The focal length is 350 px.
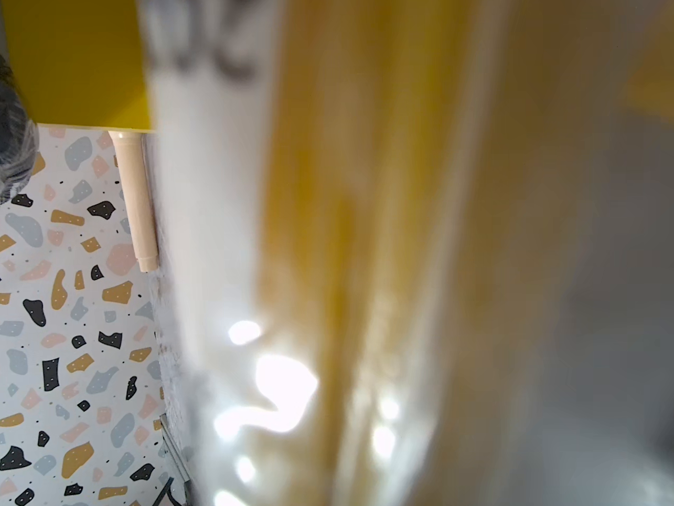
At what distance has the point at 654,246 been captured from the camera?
0.084 m

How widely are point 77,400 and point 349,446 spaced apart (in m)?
0.680

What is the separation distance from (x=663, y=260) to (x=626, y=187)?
0.017 metres

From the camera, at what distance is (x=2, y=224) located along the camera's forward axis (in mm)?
558

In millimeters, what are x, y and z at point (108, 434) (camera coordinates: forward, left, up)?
(651, 444, -329)

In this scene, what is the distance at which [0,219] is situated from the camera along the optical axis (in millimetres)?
556

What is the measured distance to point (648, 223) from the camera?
84 mm

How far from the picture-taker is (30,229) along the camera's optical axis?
580 millimetres

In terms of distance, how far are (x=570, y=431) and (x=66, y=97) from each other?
0.420 metres

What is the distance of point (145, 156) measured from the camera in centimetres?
49.6

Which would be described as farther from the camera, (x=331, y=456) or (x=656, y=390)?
(x=331, y=456)

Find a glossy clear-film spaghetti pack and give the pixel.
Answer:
(312,275)

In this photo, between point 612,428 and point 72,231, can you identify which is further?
point 72,231

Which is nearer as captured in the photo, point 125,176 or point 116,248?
point 125,176

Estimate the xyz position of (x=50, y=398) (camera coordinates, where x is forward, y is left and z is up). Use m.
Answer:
(0.597, 0.515, -0.244)

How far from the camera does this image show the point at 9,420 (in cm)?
56.4

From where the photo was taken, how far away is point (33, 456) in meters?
0.583

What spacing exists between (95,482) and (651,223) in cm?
87.5
